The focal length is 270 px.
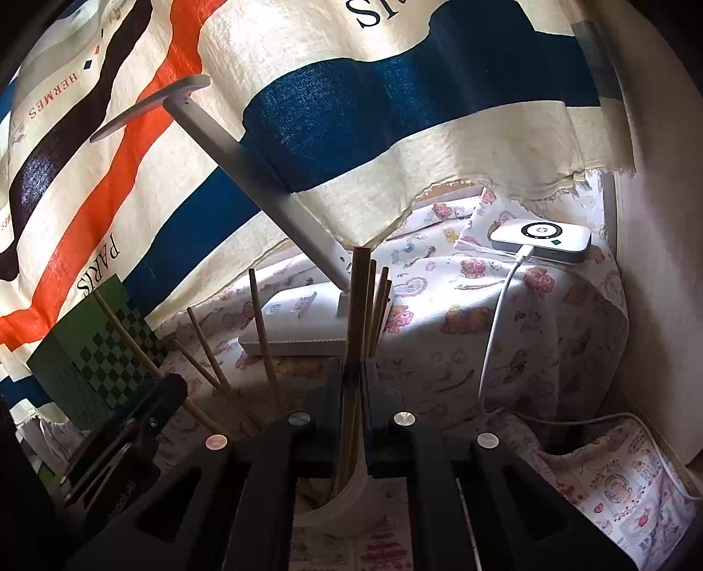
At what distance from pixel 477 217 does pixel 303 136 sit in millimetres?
200

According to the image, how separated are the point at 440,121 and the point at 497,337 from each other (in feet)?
0.577

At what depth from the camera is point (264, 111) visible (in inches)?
4.58

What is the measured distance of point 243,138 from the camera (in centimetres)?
16.9

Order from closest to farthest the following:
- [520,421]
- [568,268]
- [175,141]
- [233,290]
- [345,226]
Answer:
[345,226] → [568,268] → [175,141] → [520,421] → [233,290]

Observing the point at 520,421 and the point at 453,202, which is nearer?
the point at 520,421

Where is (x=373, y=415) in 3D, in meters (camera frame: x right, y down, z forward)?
(0.007, 0.039, 0.081)

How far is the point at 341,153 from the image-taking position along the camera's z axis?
0.127 meters

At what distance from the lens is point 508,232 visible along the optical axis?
0.725ft

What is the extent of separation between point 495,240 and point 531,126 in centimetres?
14.4

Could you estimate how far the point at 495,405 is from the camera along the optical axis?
234 mm

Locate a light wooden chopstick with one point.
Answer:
[358,307]

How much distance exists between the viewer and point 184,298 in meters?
0.282

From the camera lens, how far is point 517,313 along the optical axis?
0.629 ft

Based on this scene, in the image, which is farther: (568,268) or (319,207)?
(568,268)

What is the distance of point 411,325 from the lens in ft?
0.631

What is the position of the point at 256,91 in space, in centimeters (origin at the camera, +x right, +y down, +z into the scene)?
(-5.2, -11.1, 10.8)

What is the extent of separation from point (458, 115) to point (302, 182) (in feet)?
0.382
